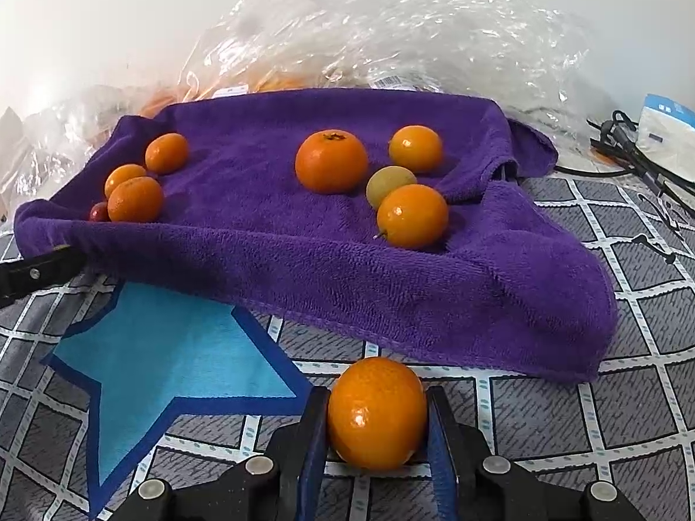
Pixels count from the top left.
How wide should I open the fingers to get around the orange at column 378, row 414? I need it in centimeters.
Close to 2.9 centimeters.
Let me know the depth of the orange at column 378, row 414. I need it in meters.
That's 0.097 meters.
